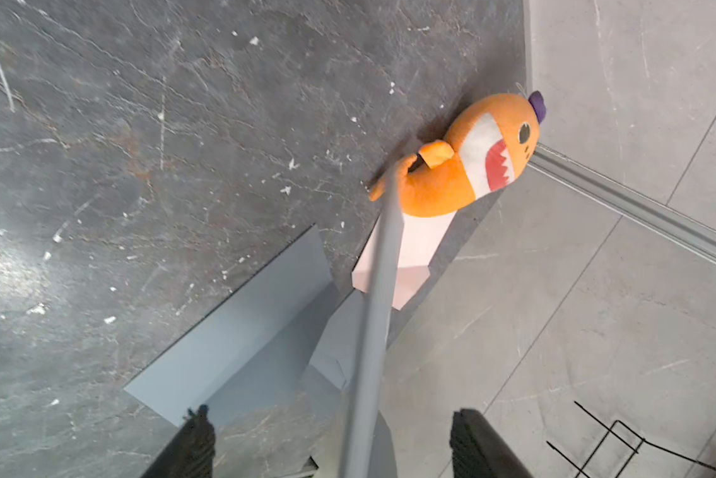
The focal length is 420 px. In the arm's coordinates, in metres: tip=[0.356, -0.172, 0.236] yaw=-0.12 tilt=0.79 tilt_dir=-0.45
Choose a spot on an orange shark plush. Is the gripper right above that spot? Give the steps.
Orange shark plush: pixel (475, 161)
Going straight down, the gripper lands at: (34, 93)
Gap right in the picture: about 0.367 m
Gap up in the picture: about -0.181 m
Picture right, in the arm's axes = (cos(yaw), sin(yaw)) = (cos(-0.12), sin(-0.12)) = (0.993, -0.120)
Picture up, in the arm's axes = (-sin(yaw), cos(yaw)) = (0.120, 0.993)
Move = gap right * picture right + gap up * picture up = 0.367 * (0.993, -0.120) + (-0.181) * (0.120, 0.993) = (0.343, -0.224) m
New position = tip + move = (0.356, -0.172) + (0.343, -0.224) = (0.699, -0.396) m
Length of the move = sqrt(0.343^2 + (-0.224)^2) = 0.410 m
Lined up (within 0.02 m)? 0.410 >= 0.02, so no
